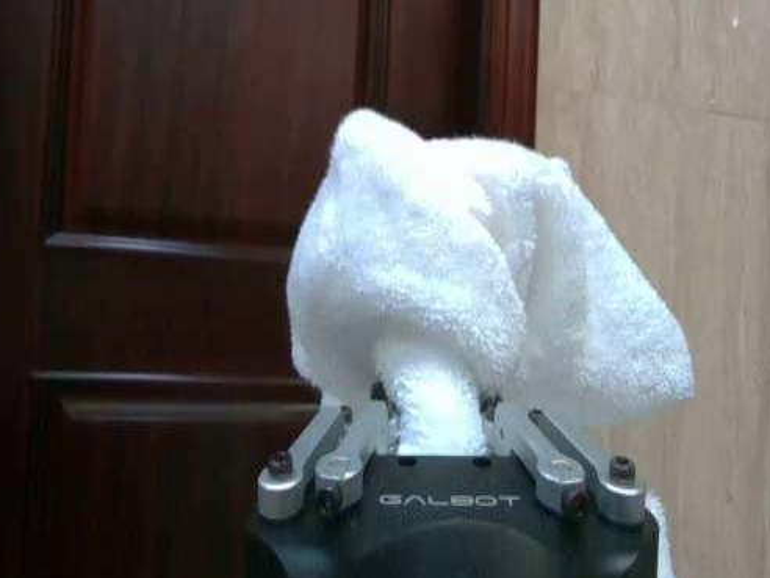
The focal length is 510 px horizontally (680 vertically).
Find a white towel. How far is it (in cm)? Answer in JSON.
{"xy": [457, 274], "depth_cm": 19.5}
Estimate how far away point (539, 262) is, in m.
0.223
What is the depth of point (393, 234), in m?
0.201
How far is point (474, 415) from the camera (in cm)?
18.4
